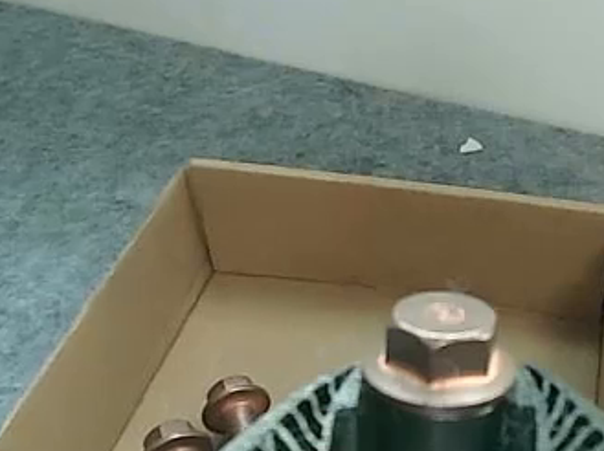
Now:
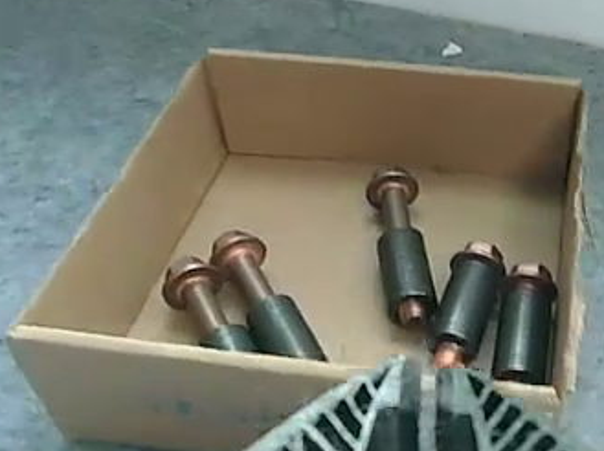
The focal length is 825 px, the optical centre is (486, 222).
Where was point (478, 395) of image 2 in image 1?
on the gripper
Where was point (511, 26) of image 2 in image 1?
[535, 118]
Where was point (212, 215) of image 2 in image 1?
[194, 347]
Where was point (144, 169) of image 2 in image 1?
[108, 315]
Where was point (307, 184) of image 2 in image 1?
[303, 314]
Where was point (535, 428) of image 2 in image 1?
on the gripper
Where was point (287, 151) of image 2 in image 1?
[281, 273]
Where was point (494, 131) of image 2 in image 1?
[521, 261]
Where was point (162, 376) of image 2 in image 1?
out of view
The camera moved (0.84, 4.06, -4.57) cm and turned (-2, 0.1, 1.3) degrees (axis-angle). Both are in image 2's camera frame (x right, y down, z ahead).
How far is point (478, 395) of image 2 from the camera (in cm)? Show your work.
In image 1: it moves with the camera, so can't triangulate
Depth ≈ 11.8 cm
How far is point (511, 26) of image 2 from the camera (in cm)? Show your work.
In image 1: (535, 118)
Lens distortion: small
With the camera's turn undone = (535, 118) rotated by (2, -0.1, -1.3) degrees = (531, 88)
Shift in y = 88 - 26 = 62 px
Pixels from centre = 88 - 222 = -134 px
Depth = (focal length · move down - pixels from centre · move ahead) / shift = (825 · 4.06 - (-134) · (-4.57)) / 62 = (3349.5 - 612.38) / 62 = 2737.12 / 62 = 44.1 cm
